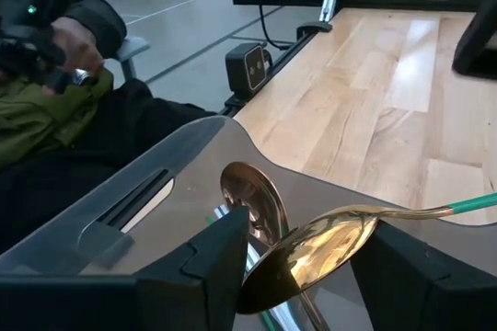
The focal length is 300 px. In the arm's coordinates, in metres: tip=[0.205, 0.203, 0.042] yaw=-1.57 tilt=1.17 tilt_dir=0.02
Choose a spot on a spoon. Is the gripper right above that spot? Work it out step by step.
Spoon: pixel (328, 239)
Where the gripper would land: (300, 297)
Error right in the image ≈ 0.007 m
Error up in the image ≈ -0.016 m, ignoring height (the point only appears above the landing spot because of the viewpoint)
Image right, in the arm's axes = (cos(yaw), sin(yaw)) = (cos(-1.57), sin(-1.57)) = (0.001, -1.000)
Image up, in the arm's axes = (-sin(yaw), cos(yaw)) = (1.000, 0.001)
Move = error right * image right + error up * image up = 0.007 * (0.001, -1.000) + (-0.016) * (1.000, 0.001) = (-0.016, -0.007) m
Target = tip + move = (0.205, 0.203) + (-0.016, -0.007) = (0.189, 0.196) m
Length of the move = sqrt((-0.016)^2 + (-0.007)^2) = 0.017 m
Lined up (within 0.02 m)? 0.017 < 0.02, so yes
